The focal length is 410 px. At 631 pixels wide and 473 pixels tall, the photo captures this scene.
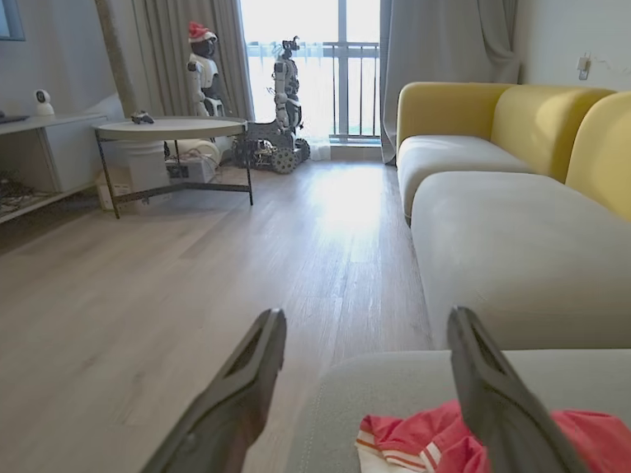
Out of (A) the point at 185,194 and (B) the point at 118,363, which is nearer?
(B) the point at 118,363

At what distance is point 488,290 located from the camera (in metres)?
0.712

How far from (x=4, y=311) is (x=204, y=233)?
0.816 m

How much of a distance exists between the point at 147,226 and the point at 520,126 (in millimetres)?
1969

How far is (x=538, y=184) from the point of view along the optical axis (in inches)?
51.67

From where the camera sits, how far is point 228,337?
1199mm

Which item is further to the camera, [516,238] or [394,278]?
[394,278]

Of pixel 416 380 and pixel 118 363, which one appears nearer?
pixel 416 380

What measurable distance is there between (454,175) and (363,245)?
1.689 feet

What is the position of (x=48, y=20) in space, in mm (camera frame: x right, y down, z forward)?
(-1527, -1243, 2538)

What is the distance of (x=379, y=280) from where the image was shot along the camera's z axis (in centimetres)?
148.1

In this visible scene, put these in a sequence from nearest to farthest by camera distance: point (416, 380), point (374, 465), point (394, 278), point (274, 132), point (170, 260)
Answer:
point (374, 465) → point (416, 380) → point (394, 278) → point (170, 260) → point (274, 132)

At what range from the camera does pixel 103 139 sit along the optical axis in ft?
7.182

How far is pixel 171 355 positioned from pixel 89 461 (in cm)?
33.6

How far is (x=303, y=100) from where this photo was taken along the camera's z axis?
3.719 metres

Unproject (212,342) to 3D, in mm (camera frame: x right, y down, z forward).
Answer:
(-287, 300, 1181)

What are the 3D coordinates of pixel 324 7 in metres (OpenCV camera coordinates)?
(0.082, -1.936, 3.549)

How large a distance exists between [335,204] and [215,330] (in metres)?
1.338

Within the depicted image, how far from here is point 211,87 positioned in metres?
3.408

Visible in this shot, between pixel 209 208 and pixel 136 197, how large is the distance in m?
0.381

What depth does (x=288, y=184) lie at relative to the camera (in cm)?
290.0

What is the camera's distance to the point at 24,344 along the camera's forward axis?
4.046ft

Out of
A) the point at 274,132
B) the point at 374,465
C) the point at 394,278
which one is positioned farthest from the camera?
the point at 274,132
